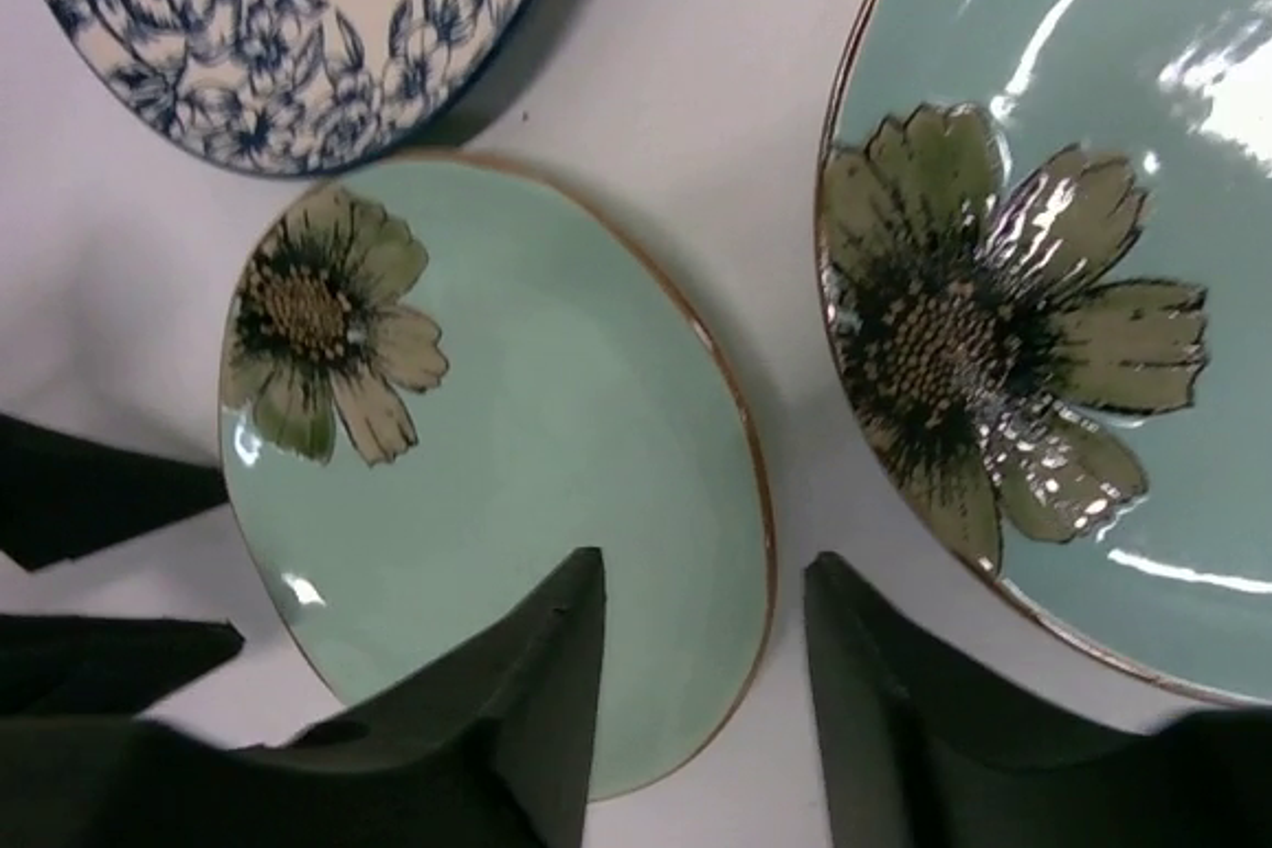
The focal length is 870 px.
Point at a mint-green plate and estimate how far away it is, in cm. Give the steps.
Position in the image: (471, 389)
Opposite edges: (346, 176), (649, 781)
Apparent span = sqrt((649 - 346)**2 + (781 - 176)**2) = 677 px
True span ~ 20.0 cm
Distance from the camera = focal length * true span / apparent span = 870 * 20.0 / 677 = 25.7 cm
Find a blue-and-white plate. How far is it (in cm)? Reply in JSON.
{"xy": [286, 38], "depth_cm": 25.0}
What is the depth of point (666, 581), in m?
0.250
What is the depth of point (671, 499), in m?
0.243
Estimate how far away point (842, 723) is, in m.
0.104
